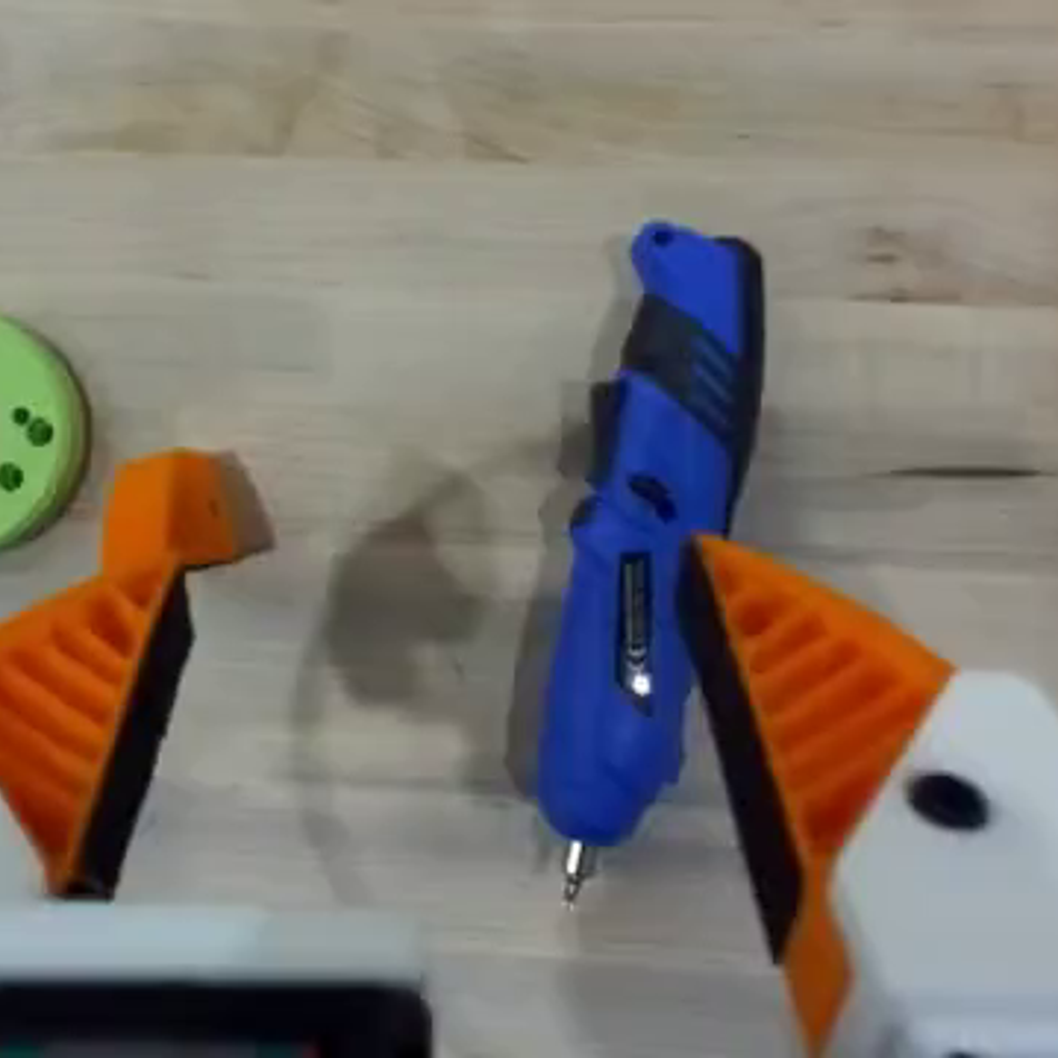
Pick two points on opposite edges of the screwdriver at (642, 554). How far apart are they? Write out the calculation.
Real span ≈ 21.9 cm
Edge pixels: (567, 891), (714, 240)
Span in pixels = √((714 - 567)² + (891 - 240)²) = 667 px
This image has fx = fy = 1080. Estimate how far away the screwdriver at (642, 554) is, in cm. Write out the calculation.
Distance = focal length × real span / span in pixels = 1080 × 21.9 / 667 = 35.5 cm
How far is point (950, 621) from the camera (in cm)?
37.1
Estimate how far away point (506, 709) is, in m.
0.38
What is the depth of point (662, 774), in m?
0.34
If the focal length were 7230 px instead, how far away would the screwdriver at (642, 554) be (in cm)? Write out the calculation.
Distance = focal length × real span / span in pixels = 7230 × 21.9 / 667 = 237.4 cm
